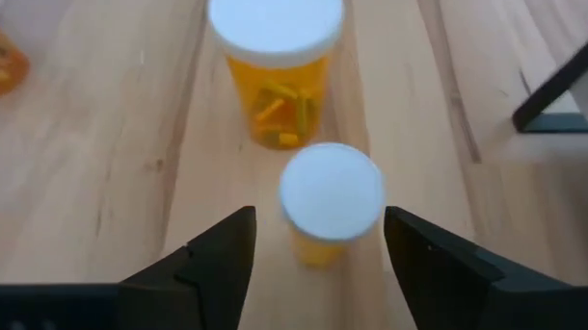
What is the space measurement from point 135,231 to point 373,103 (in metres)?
0.13

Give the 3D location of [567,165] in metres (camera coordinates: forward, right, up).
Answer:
(0.150, 0.134, 0.000)

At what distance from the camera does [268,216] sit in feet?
0.46

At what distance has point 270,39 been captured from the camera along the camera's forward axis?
97mm

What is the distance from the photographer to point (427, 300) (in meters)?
0.08

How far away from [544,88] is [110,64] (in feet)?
0.75

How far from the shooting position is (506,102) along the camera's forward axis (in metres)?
0.17

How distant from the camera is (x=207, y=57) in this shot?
7.30 inches

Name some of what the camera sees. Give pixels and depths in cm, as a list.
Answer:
- small orange bottle (331, 200): 7.7 cm
- bigger orange bottle (275, 47): 9.6 cm

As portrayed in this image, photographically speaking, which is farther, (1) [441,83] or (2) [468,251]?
(1) [441,83]

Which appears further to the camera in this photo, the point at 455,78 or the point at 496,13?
the point at 496,13

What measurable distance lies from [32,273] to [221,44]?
4.86 inches

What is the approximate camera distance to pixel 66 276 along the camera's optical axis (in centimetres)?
12.8

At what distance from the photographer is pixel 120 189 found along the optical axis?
146mm

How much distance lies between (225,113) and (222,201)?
50 mm

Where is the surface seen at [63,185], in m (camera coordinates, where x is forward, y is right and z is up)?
(0.148, -0.110, -0.010)

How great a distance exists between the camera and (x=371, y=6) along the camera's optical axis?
205 millimetres

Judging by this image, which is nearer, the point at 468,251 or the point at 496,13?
the point at 468,251
